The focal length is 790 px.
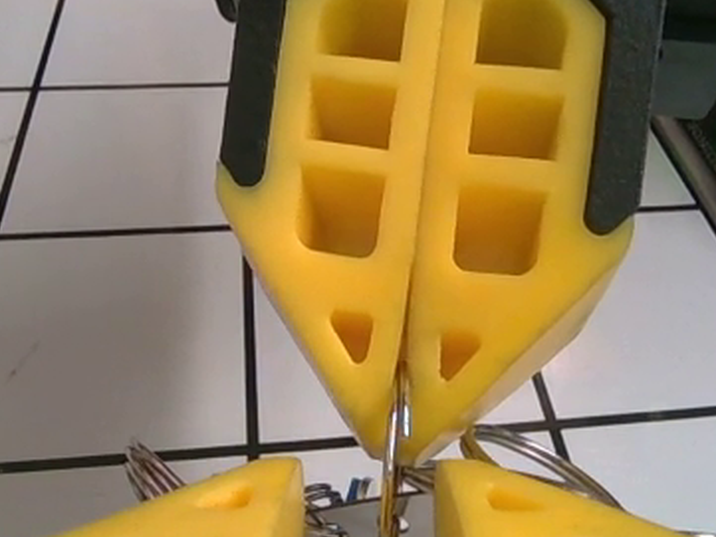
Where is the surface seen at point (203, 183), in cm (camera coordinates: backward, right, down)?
(-33.7, -6.7, -3.7)

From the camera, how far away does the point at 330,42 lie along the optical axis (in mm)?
98

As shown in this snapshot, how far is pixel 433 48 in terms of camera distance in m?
0.093

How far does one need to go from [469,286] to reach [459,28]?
3.1cm

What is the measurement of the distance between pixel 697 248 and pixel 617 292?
48 millimetres

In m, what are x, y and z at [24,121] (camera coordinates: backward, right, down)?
(-0.358, -0.154, -0.068)

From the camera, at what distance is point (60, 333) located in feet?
0.924

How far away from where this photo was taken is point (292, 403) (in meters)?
0.269

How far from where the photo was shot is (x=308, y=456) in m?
0.256

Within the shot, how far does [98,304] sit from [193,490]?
222 mm

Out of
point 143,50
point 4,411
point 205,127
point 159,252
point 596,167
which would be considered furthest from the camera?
point 143,50

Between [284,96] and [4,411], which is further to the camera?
[4,411]

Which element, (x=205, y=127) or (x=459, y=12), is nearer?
(x=459, y=12)

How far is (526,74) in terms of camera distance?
0.092 m

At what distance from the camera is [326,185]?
0.318ft

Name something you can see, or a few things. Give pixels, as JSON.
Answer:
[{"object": "ring", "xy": [401, 429]}]

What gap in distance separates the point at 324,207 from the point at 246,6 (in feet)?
0.090

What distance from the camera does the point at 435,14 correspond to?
0.093 meters
